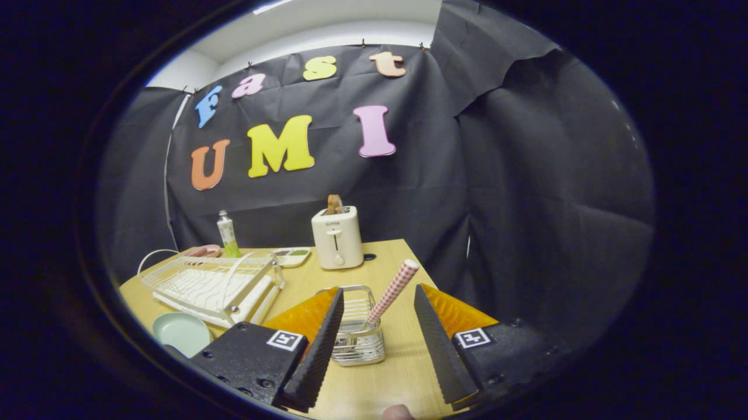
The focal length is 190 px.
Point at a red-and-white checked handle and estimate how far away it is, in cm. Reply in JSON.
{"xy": [385, 301], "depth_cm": 14.6}
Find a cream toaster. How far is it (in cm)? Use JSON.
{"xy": [336, 232], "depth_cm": 45.6}
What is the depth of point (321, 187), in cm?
79.8
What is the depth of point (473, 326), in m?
0.07
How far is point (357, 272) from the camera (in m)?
0.47
